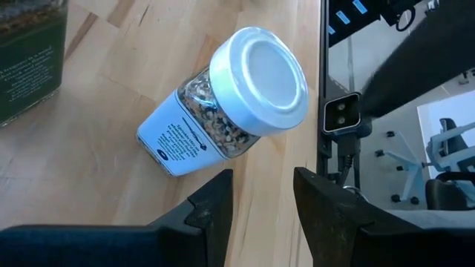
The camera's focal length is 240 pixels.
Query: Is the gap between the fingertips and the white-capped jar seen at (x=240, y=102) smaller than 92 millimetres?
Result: yes
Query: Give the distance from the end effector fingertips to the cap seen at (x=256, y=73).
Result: The cap seen at (x=256, y=73) is 0.05 metres away.
